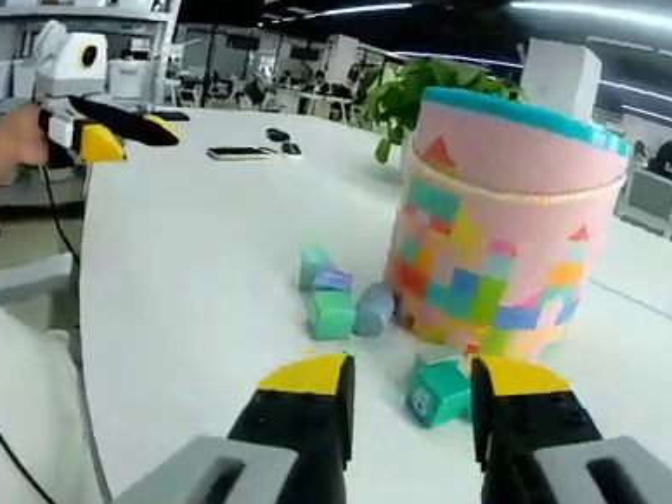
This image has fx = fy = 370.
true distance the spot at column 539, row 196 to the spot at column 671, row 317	36.3 cm
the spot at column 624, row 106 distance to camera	403.7 cm
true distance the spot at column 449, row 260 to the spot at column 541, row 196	8.3 cm
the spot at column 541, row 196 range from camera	21.2 cm
